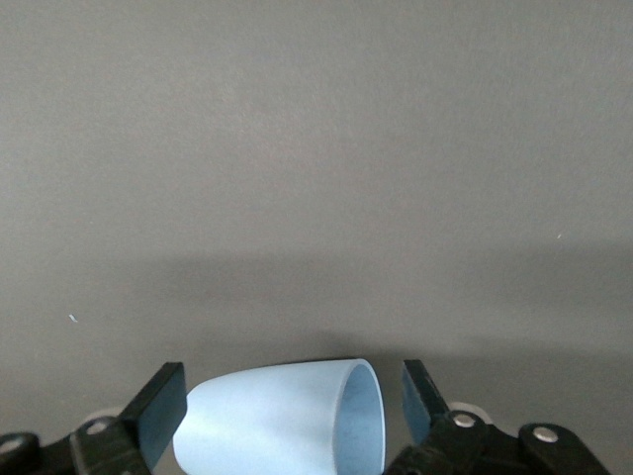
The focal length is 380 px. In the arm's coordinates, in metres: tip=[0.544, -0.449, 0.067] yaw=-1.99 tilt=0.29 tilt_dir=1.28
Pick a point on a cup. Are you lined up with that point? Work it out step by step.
Cup: at (298, 418)
Where the gripper would land: (337, 329)
Gap right in the picture: about -0.003 m
Gap up in the picture: about -0.022 m
Picture right, in the arm's axes = (cos(yaw), sin(yaw)) = (cos(-1.99), sin(-1.99)) = (-0.407, -0.913)
Picture up, in the arm's axes = (-sin(yaw), cos(yaw)) = (0.913, -0.407)
Move = gap right * picture right + gap up * picture up = -0.003 * (-0.407, -0.913) + (-0.022) * (0.913, -0.407) = (-0.019, 0.012) m
New position = tip + move = (0.544, -0.449) + (-0.019, 0.012) = (0.525, -0.437) m
Length of the move = sqrt((-0.019)^2 + 0.012^2) = 0.022 m
Lined up (within 0.02 m)? 0.022 >= 0.02, so no
